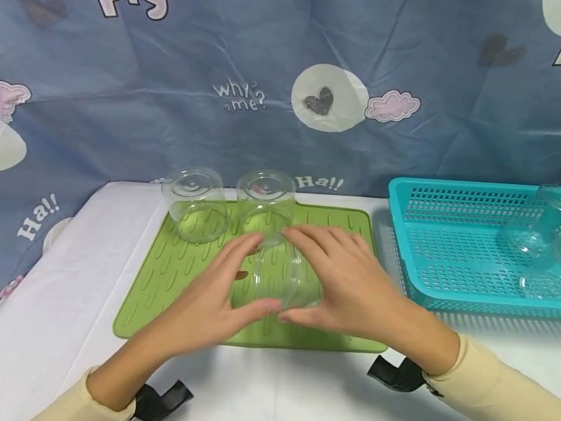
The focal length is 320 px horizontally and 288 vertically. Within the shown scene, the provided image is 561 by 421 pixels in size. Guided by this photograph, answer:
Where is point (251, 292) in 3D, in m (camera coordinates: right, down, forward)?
(-0.045, 0.141, 0.514)

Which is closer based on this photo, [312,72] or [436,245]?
[312,72]

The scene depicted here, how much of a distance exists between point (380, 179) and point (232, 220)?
1.012 ft

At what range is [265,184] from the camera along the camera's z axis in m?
0.543

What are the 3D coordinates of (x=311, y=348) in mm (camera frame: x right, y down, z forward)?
(44, 217, 469)

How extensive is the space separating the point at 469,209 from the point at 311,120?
1.166ft

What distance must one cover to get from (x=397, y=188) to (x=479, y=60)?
0.238m

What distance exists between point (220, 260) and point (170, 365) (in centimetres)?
21.8

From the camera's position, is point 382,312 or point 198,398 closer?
point 382,312

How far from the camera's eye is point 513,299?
1.688 ft

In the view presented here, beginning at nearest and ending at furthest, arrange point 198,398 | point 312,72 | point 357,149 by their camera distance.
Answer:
point 198,398
point 312,72
point 357,149

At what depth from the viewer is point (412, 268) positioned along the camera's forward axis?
0.553 meters

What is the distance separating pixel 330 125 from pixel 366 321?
1.193 feet

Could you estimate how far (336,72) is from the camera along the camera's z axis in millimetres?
465

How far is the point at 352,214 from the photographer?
2.129ft

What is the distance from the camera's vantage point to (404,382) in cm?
32.7

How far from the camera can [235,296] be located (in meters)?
0.513

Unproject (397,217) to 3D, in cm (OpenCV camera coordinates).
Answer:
(18.9, 1.2, 51.6)

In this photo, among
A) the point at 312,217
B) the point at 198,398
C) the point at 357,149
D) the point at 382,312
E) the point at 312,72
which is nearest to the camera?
the point at 382,312

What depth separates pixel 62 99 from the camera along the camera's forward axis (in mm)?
524

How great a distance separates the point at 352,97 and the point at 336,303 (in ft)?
1.141

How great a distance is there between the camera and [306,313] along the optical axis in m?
0.331

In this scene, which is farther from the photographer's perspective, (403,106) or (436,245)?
(436,245)
